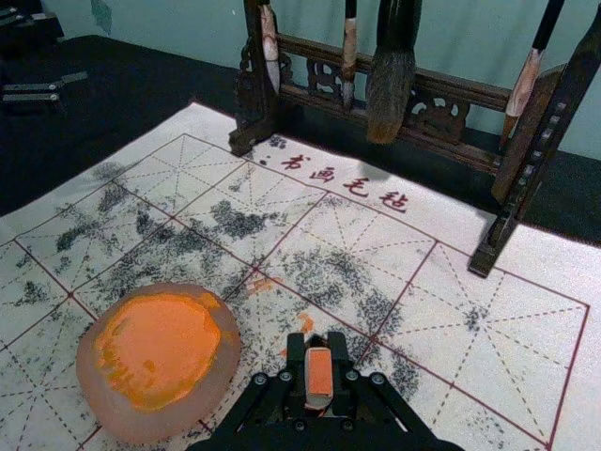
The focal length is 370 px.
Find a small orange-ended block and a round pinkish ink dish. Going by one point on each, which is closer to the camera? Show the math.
Small orange-ended block: at (320, 373), depth ≈ 13.8 cm
Round pinkish ink dish: at (213, 381), depth ≈ 20.7 cm
Comparison: 13.8 < 20.7
Closer to the camera: small orange-ended block
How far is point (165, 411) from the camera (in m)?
0.20
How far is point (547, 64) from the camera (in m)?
0.31
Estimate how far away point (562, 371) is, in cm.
20.8
